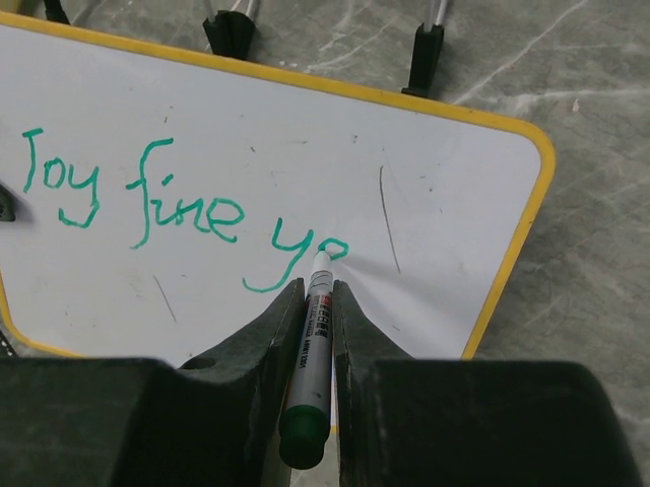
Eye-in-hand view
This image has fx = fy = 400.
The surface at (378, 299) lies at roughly 208 mm from the camera.
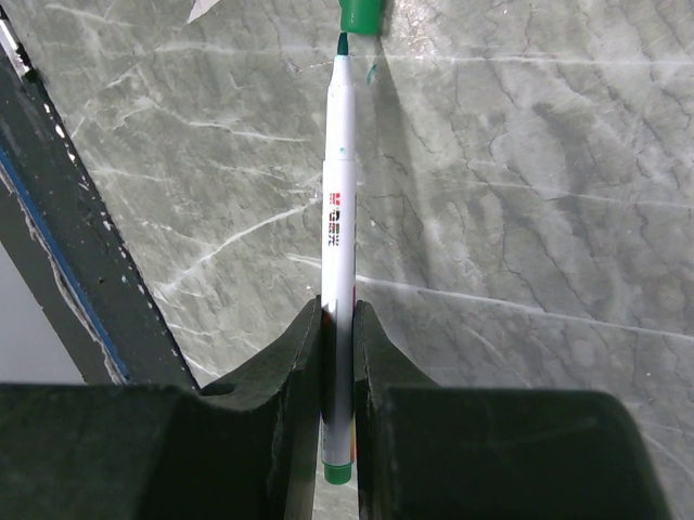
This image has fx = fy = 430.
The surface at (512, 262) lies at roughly 139 mm from the camera.
